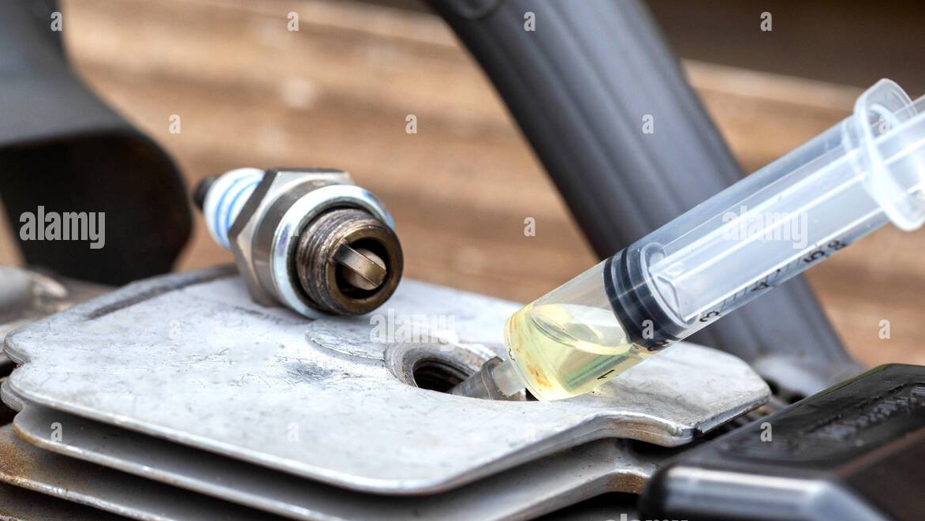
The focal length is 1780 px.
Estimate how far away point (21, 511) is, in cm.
26.2
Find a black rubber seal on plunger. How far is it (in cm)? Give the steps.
Pixel: (637, 302)
Edge pixels: (613, 256), (662, 347)
Size in the image = √((662 - 613)² + (347 - 256)²) = 103 px
Real size ≈ 1.5 cm
Depth = focal length × real size / size in the image = 1780 × 1.5 / 103 = 25.9 cm
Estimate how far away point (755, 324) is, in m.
0.325
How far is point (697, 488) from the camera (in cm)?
21.9
